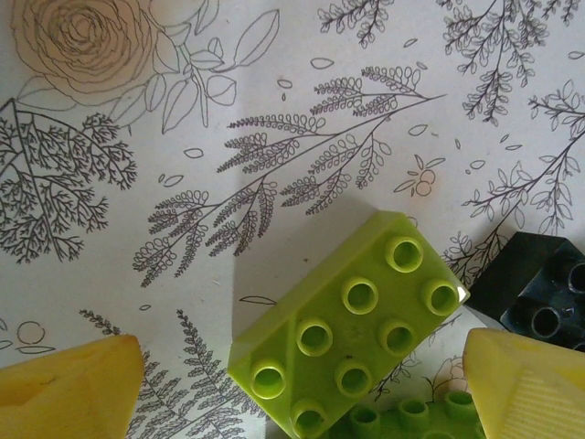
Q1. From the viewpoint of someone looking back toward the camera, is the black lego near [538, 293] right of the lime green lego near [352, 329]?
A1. no

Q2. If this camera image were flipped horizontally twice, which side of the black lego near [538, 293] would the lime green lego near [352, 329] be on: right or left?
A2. left

